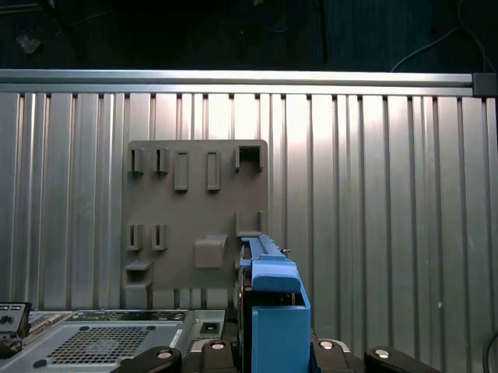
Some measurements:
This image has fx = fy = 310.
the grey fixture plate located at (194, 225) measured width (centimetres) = 21.0
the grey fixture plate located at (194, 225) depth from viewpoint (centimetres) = 44.7
